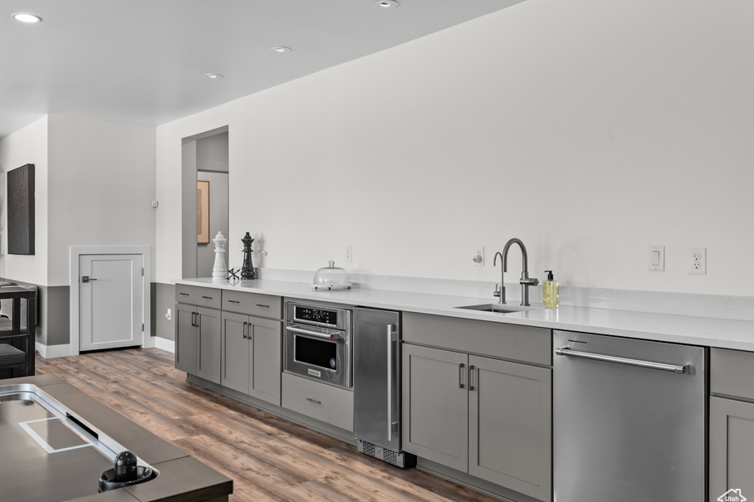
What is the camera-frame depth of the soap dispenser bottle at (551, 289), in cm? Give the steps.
Edge pixels: (550, 270), (550, 308)
Actual size across the line of sight ≈ 19.1 cm
Apparent size = 308 - 270 = 38 px
Focal length ≈ 600 px
Distance = focal length * actual size / apparent size = 600 * 19.1 / 38 = 301.6 cm
